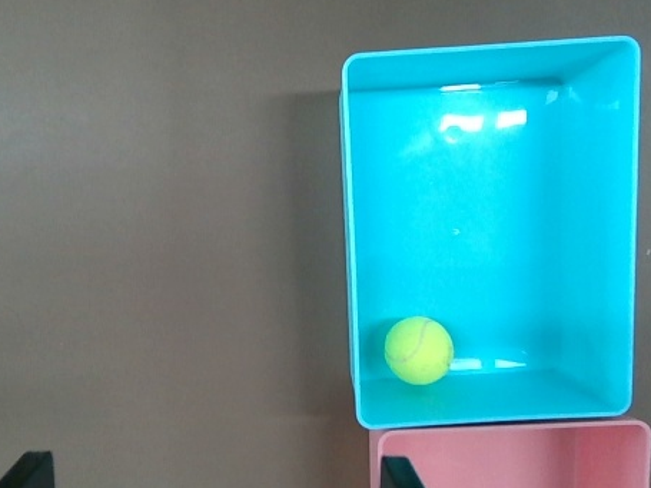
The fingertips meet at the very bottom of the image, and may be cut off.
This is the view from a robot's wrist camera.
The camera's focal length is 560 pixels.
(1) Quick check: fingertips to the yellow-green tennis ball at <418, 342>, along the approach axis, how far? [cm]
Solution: Approximately 36 cm.
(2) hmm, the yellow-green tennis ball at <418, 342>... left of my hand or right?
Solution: Right.
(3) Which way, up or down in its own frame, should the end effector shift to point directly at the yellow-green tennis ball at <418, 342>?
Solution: Down.
